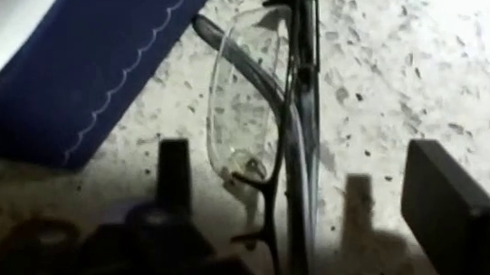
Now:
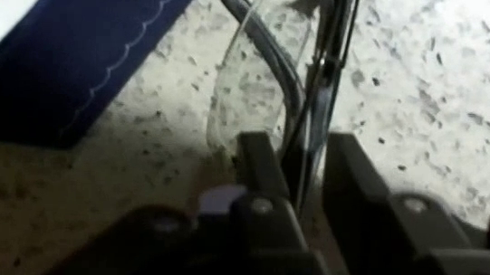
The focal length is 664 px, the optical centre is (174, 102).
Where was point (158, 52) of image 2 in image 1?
[156, 78]
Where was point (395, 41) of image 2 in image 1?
[375, 58]
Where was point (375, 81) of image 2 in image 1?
[358, 97]
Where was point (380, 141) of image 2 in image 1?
[366, 153]
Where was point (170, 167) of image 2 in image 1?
hidden
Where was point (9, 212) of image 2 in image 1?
hidden
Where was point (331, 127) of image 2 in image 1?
[320, 141]
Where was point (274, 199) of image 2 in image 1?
on the gripper
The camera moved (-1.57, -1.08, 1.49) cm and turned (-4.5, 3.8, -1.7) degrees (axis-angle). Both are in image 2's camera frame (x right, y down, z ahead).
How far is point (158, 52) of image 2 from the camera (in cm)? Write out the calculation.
Same point in image 1: (156, 78)
Lens distortion: small
Corrected for the turn = (156, 78) rotated by (4.5, -3.8, 1.7) degrees = (113, 24)
Parallax in x = 113 − 158 = -45 px
Pixels from centre = 113 − 174 = -61 px
Depth = (focal length × move right − pixels from centre × move ahead) ÷ parallax = (664 × (-1.57) − (-61) × 1.49) ÷ (-45) = (-1042.48 − (-90.89)) ÷ (-45) = -951.59 ÷ (-45) = 21.1 cm
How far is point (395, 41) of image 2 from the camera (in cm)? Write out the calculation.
Same point in image 1: (375, 58)
Lens distortion: small
Corrected for the turn = (375, 58) rotated by (4.5, -3.8, 1.7) degrees = (331, 12)
Parallax in x = 331 − 395 = -64 px
Pixels from centre = 331 − 174 = 157 px
Depth = (focal length × move right − pixels from centre × move ahead) ÷ parallax = (664 × (-1.57) − 157 × 1.49) ÷ (-64) = (-1042.48 − 233.93) ÷ (-64) = -1276.41 ÷ (-64) = 19.9 cm
